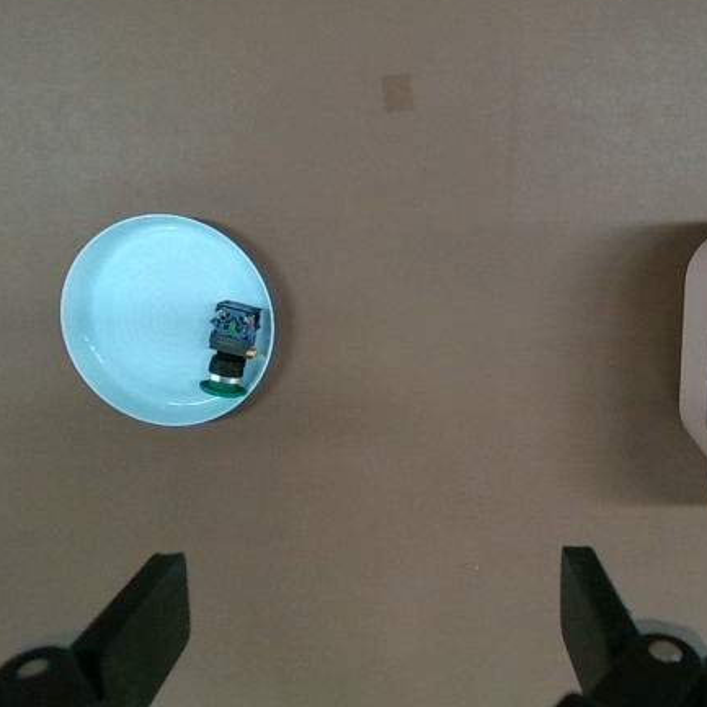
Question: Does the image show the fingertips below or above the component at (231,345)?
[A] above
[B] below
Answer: B

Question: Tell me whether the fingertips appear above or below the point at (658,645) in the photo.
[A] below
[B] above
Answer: B

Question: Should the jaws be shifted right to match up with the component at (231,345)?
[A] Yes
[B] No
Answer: B

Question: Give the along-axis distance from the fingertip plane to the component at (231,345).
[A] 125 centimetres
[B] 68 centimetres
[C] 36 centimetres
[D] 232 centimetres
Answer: C

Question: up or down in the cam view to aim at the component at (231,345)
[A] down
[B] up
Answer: B

